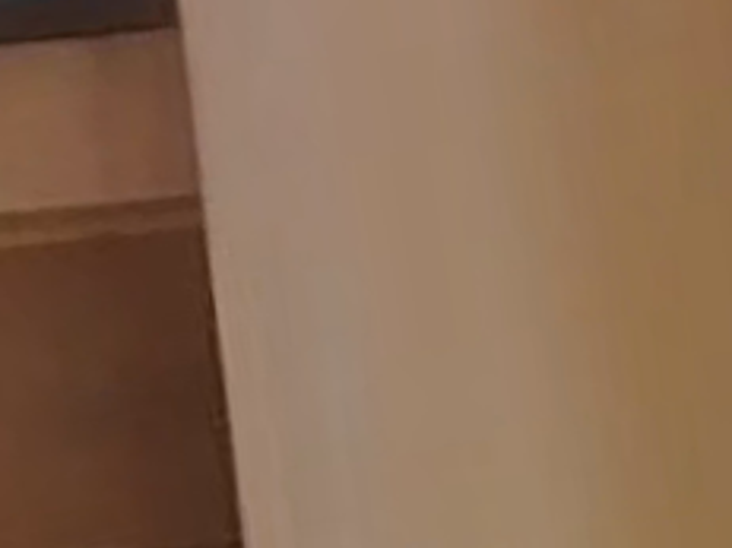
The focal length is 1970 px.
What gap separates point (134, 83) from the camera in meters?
0.690

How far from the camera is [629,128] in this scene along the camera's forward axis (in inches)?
28.30

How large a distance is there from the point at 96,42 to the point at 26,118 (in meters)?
0.038

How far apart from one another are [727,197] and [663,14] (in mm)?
71

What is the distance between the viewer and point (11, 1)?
27.50 inches

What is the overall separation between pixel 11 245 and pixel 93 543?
0.351ft

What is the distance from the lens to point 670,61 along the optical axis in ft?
2.353

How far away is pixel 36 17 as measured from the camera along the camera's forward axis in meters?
0.698

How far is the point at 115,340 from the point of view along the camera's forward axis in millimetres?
662

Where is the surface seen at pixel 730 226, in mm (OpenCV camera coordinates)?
(131, -17, 708)

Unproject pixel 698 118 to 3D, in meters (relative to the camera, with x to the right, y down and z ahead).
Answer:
(0.121, -0.056, 0.714)

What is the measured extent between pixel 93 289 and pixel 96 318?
0.033 ft

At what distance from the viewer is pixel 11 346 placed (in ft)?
2.175

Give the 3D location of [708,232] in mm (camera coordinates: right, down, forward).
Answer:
(124, -15, 710)

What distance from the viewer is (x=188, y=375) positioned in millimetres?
659

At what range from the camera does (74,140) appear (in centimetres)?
68.0
